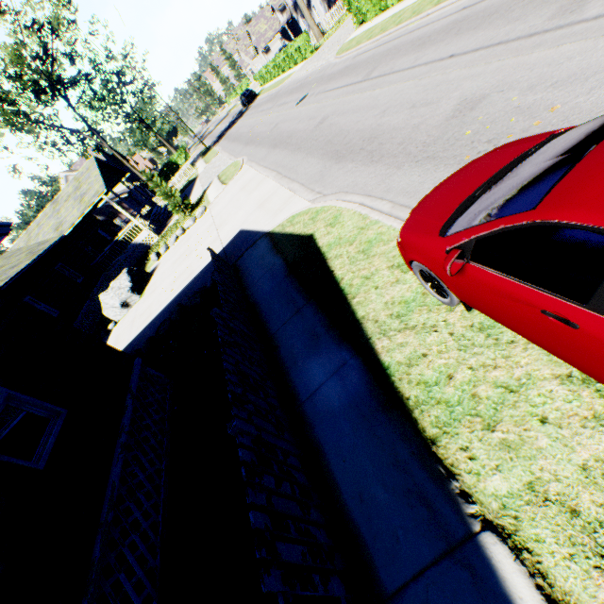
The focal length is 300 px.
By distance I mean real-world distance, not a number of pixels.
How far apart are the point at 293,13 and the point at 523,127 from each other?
185ft

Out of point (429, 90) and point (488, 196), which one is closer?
point (488, 196)

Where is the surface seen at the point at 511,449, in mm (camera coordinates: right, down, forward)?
(1789, 1258, 2572)

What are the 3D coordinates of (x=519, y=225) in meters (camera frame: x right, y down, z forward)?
(1.52, -0.54, 2.11)

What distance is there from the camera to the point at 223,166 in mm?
23672

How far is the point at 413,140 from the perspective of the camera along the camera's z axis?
23.0 feet

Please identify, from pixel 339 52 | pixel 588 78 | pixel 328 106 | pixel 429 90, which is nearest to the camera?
pixel 588 78

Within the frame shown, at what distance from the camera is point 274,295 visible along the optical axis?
668 centimetres

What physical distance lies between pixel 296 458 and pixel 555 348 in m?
2.86

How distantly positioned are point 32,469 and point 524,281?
5.87 m

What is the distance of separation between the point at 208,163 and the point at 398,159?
2941 cm

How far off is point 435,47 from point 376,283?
9637 mm

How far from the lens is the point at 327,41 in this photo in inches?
1115

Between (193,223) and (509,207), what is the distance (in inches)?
695

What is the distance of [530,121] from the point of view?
4.91 meters

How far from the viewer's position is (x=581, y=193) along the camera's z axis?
183 centimetres

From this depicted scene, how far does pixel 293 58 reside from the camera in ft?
106

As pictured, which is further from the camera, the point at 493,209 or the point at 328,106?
the point at 328,106

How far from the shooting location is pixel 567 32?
18.6 ft

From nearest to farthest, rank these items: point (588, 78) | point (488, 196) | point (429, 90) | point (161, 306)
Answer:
point (488, 196), point (588, 78), point (429, 90), point (161, 306)

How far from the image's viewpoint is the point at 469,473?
2660mm

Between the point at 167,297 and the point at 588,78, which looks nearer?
the point at 588,78

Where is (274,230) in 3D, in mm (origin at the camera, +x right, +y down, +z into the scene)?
(-820, -2099, 8898)
